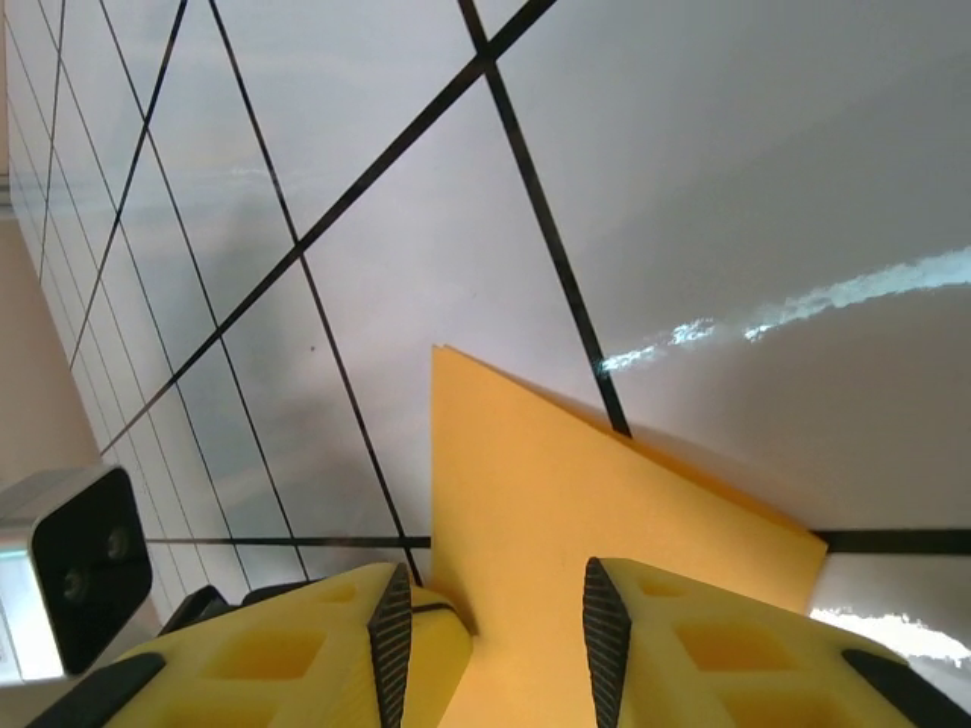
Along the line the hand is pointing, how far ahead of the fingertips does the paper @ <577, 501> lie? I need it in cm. 3.6 centimeters
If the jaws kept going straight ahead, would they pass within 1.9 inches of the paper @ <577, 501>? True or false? true
